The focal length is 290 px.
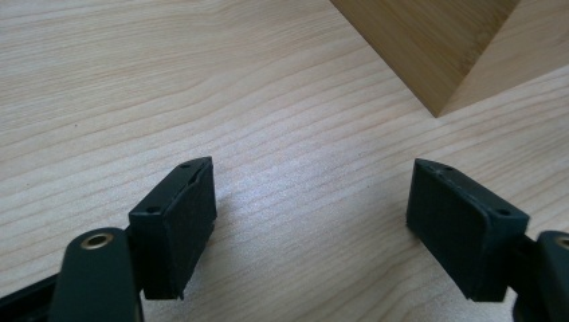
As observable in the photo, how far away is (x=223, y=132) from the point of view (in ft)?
0.406

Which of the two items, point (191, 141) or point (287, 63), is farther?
point (287, 63)

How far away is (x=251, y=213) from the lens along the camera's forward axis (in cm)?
10.6

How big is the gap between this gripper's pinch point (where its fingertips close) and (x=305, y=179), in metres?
0.002

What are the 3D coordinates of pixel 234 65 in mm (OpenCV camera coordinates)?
(-25, -47, 143)

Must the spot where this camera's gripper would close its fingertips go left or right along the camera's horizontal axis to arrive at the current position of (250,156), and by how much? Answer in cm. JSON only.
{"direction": "left", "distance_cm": 2.3}

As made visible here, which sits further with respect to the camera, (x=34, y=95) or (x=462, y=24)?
(x=34, y=95)

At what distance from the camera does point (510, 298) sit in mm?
83

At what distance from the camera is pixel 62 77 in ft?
0.457

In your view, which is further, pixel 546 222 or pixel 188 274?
pixel 546 222

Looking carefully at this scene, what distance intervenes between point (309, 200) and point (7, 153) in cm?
12.4

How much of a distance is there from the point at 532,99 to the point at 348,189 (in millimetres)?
99

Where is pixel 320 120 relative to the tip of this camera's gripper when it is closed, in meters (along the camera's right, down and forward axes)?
(0.006, -0.025, 0.013)

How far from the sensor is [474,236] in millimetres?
64

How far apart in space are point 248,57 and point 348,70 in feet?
0.163

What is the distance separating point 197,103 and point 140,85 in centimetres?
3.1

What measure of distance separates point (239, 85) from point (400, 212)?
89 mm

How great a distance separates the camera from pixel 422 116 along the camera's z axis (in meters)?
0.128

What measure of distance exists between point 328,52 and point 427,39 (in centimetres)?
4.8

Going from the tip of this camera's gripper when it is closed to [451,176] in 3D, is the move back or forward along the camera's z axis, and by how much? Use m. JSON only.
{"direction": "back", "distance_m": 0.038}

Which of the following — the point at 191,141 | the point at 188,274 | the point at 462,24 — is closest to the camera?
the point at 188,274

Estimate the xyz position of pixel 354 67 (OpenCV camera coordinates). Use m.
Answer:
(0.034, -0.046, 0.142)

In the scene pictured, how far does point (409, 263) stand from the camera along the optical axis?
97 millimetres

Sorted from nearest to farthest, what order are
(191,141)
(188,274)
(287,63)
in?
(188,274) → (191,141) → (287,63)

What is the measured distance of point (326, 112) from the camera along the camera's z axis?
0.423 ft

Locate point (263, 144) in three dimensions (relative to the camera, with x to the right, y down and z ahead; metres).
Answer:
(-0.009, -0.007, 0.121)

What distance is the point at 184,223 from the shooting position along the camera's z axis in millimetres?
70
